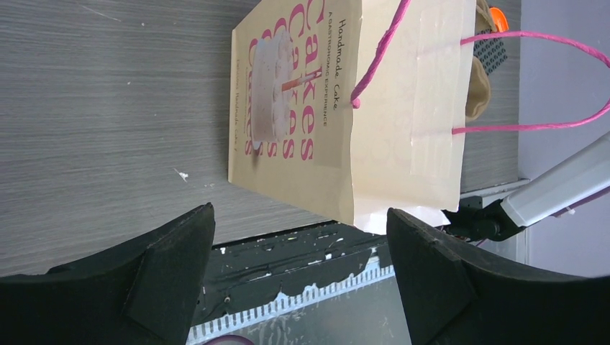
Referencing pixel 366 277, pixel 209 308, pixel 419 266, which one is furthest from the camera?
pixel 366 277

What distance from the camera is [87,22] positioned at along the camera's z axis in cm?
34.6

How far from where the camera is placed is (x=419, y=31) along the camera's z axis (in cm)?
27.6

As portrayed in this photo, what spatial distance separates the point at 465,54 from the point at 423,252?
210mm

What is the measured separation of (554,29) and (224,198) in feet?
2.663

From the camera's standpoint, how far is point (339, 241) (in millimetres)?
531

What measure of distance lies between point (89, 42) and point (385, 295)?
1.967ft

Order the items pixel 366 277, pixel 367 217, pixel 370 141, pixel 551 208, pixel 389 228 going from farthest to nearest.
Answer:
pixel 366 277, pixel 551 208, pixel 370 141, pixel 367 217, pixel 389 228

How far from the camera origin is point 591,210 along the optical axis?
68.8 centimetres

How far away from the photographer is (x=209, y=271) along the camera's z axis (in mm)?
431

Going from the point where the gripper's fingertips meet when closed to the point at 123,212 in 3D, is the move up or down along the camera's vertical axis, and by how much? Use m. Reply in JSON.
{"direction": "down", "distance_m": 0.029}

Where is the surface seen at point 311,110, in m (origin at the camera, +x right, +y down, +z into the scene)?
(0.005, -0.050, 0.240)

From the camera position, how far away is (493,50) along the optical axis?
0.670 m

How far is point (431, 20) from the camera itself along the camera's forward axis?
26.7 cm

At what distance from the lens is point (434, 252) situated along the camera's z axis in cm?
9.5

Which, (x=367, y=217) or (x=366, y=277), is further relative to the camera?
(x=366, y=277)

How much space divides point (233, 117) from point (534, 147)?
29.55 inches

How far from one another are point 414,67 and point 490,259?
0.793 feet

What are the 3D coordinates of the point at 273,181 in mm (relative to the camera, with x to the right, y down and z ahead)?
(-30, 7, 305)

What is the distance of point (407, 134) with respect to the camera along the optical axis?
0.966 feet

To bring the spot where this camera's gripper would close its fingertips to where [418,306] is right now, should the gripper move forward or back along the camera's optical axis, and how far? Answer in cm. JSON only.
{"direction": "back", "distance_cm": 4.1}

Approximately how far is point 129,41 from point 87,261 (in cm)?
37.0

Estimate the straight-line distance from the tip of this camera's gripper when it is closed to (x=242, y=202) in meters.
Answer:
0.311

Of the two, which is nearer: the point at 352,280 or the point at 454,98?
the point at 454,98

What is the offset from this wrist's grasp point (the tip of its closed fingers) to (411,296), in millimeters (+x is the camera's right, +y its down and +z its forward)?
(42, 28, -35)

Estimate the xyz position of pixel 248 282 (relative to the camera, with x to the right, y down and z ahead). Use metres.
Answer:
(-0.083, 0.159, 0.458)

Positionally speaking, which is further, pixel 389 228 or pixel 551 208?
pixel 551 208
